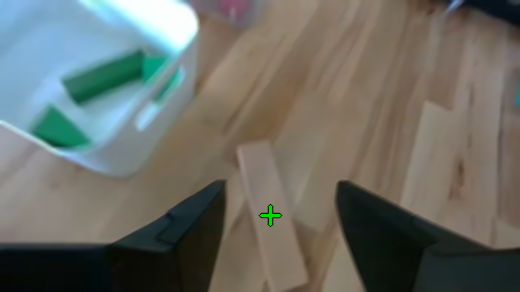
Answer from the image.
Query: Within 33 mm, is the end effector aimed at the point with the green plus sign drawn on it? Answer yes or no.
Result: No.
